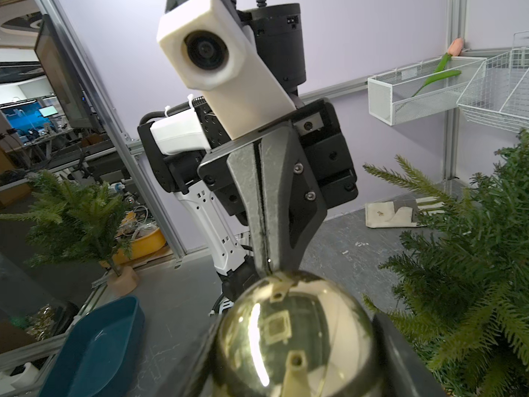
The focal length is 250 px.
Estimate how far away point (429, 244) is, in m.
0.274
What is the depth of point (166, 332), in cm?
63.7
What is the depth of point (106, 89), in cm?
66.0
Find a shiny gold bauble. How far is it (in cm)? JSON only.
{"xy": [296, 365], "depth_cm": 6.5}
